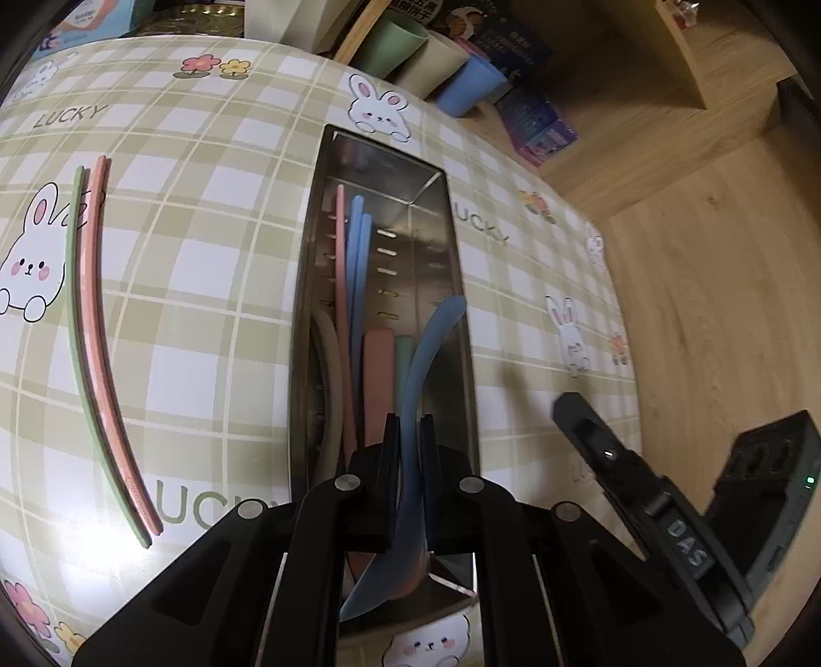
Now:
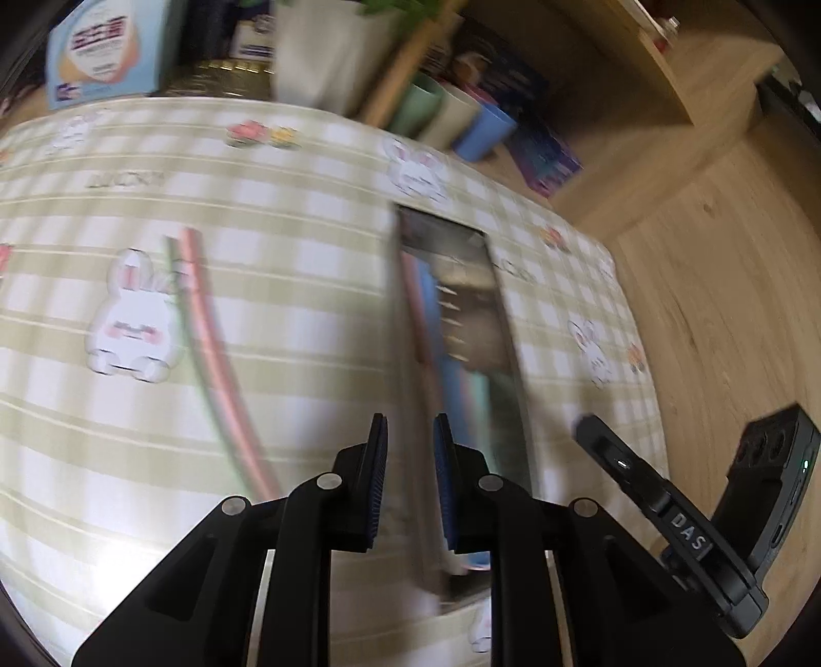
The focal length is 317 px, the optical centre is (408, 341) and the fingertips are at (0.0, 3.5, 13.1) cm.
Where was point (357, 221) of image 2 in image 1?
[296, 152]
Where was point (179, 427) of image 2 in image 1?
[49, 374]
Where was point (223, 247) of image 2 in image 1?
[135, 175]
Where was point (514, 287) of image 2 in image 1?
[481, 244]
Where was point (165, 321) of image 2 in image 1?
[59, 257]
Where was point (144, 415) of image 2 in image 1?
[24, 359]
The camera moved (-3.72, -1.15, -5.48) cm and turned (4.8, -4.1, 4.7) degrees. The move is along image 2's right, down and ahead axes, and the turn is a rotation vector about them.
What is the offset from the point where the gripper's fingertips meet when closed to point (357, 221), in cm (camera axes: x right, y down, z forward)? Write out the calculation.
Match in image 1: (296, 152)
Lens distortion: too large to triangulate
Depth by eye ≈ 26.3 cm
Right of the camera ≈ -4.4 cm
Down from the camera ≈ -10.5 cm
Offset = (right, down, depth) - fingertips = (-4.4, -10.5, 26.3) - (0.0, 3.5, 13.1) = (-4.4, -14.0, 13.2) cm
Between the fingers? no
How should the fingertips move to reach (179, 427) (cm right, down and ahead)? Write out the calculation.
Match in image 1: (49, 374)
Lens distortion: too large to triangulate
Depth by eye ≈ 14.0 cm
Right of the camera ≈ -12.9 cm
Down from the camera ≈ 4.9 cm
Offset = (right, down, depth) - fingertips = (-12.9, 4.9, 14.0) - (0.0, 3.5, 13.1) = (-12.9, 1.4, 0.9) cm
Between the fingers? no
